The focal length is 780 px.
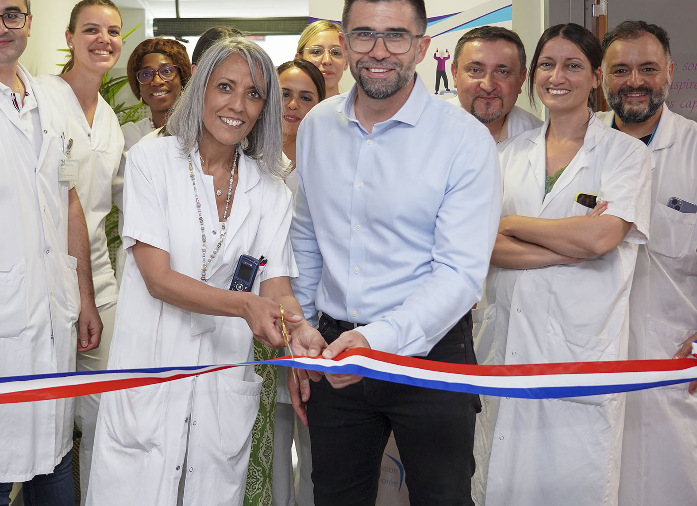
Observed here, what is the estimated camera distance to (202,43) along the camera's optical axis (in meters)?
2.83

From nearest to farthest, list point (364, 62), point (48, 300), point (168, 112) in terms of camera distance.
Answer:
1. point (364, 62)
2. point (48, 300)
3. point (168, 112)

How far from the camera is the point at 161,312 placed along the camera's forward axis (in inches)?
87.8

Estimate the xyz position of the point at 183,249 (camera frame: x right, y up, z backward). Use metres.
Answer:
(-0.48, 0.01, -2.25)

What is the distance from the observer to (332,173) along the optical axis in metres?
2.30

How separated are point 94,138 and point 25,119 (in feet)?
2.24

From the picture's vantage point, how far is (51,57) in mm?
5142

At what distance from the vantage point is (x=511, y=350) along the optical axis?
2.71 metres

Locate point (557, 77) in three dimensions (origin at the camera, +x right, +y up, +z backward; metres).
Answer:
(0.72, 0.60, -2.72)

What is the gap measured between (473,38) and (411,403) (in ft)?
5.53

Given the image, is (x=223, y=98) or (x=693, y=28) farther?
(x=693, y=28)

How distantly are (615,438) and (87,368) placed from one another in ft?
7.18

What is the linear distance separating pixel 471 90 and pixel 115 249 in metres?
2.08

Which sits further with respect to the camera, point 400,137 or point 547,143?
point 547,143

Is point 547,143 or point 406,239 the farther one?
point 547,143

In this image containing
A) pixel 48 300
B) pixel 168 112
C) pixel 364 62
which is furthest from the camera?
pixel 168 112

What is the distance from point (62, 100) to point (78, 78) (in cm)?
25

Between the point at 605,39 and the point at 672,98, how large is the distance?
0.91 metres

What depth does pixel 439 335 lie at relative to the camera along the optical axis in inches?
84.1

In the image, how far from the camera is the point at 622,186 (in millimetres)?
2568

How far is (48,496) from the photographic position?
267cm

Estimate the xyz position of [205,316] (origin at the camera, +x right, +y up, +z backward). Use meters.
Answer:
(-0.42, -0.19, -2.29)

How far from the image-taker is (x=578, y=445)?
261 centimetres
